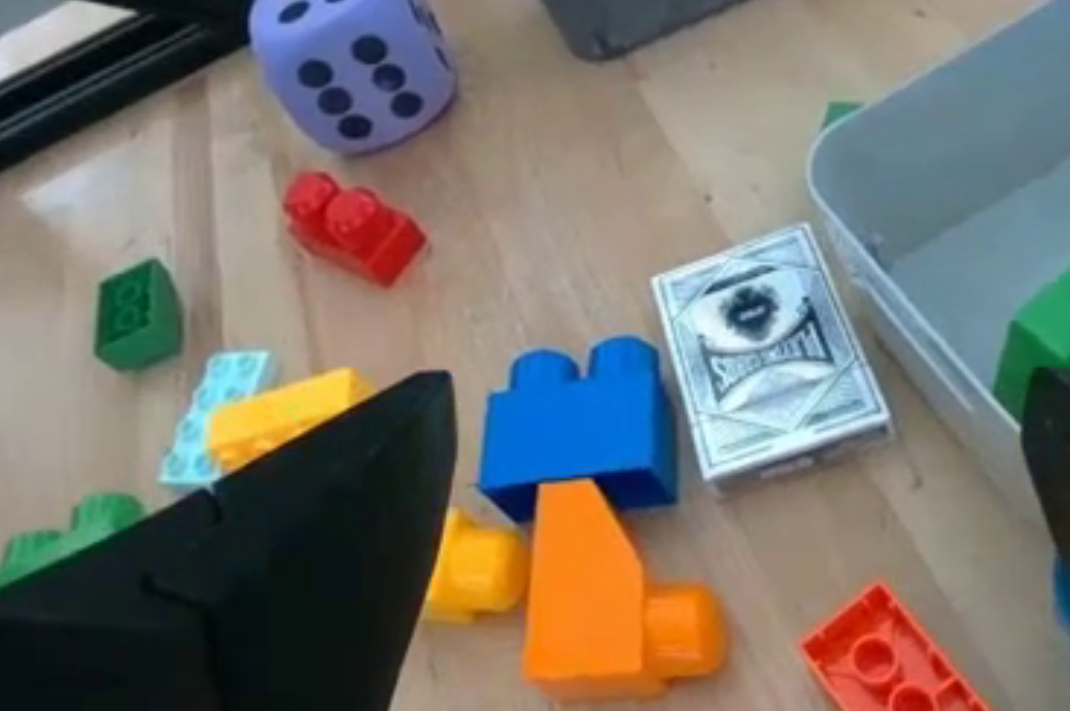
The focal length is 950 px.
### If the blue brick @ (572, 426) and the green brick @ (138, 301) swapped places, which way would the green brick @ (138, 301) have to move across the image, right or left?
Right

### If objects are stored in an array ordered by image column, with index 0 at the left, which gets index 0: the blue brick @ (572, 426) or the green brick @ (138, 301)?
The green brick

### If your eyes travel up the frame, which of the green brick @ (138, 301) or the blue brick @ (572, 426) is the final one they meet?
The green brick

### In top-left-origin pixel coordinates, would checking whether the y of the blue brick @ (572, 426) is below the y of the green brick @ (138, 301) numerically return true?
No

